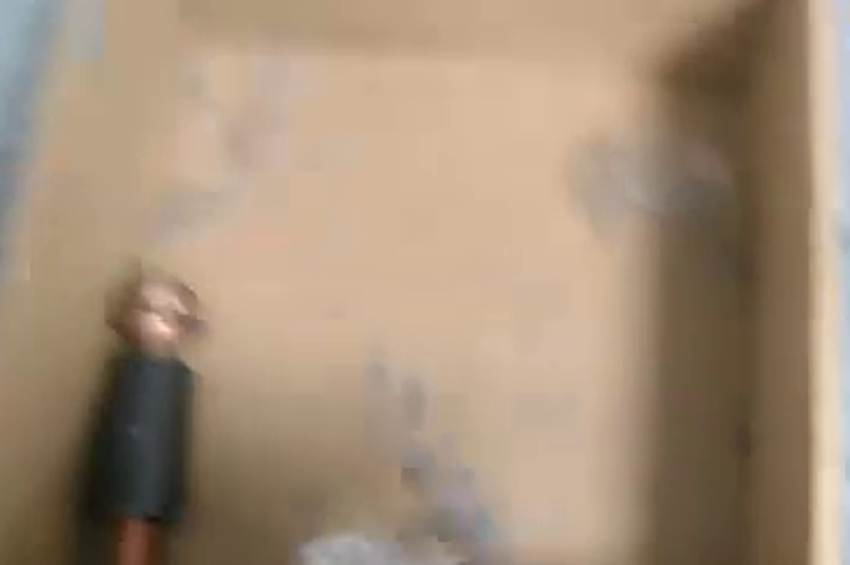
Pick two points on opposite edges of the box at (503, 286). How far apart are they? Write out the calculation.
Actual size ≈ 15.6 cm
Edge pixels: (1, 257), (836, 306)
Size in the image = √((836 - 1)² + (306 - 257)²) = 836 px
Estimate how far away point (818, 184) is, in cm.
20.9
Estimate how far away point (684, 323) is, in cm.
25.1
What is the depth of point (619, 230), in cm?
25.9
